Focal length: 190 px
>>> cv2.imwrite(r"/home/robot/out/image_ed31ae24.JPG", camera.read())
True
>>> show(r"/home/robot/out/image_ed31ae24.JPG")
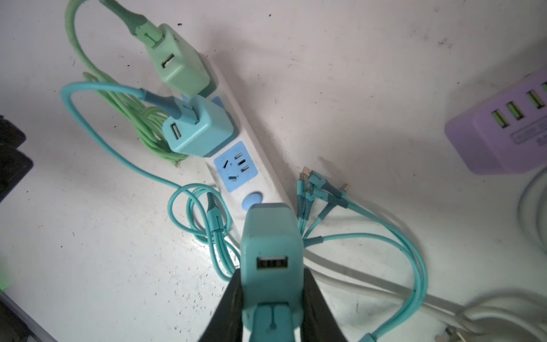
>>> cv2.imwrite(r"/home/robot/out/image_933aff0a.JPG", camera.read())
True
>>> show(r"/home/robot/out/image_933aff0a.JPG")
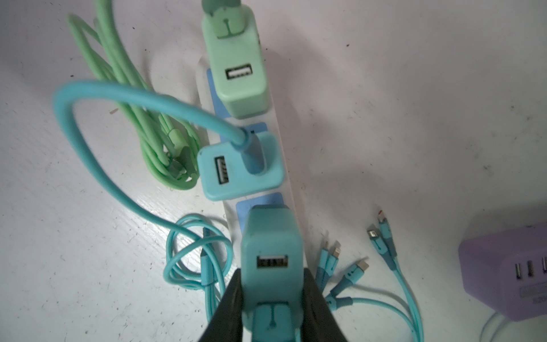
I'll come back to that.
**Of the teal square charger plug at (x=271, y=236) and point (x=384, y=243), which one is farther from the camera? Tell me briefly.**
Point (x=384, y=243) lies farther out.

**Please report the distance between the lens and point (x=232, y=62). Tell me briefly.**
Looks like 9.0 cm.

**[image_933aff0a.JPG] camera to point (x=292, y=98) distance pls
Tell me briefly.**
16.5 cm from the camera.

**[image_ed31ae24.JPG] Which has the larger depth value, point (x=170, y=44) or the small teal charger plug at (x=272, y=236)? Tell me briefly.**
Point (x=170, y=44) is deeper.

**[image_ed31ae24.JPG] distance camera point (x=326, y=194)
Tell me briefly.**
17.0 cm.

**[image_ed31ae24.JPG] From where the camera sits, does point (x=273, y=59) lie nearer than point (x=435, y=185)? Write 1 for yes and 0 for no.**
0

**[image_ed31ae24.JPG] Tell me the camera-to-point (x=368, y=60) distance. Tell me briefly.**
Its depth is about 18.0 cm.

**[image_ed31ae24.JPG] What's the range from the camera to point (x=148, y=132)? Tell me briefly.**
Close to 16.4 cm.

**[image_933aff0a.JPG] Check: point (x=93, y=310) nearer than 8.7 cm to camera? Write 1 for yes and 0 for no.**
0

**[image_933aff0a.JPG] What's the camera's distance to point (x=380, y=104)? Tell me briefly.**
Around 16.8 cm.

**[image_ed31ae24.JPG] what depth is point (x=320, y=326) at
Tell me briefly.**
I'd estimate 6.3 cm.

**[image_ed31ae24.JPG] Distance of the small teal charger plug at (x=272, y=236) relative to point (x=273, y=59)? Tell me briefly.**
Best guess: 18.3 cm.

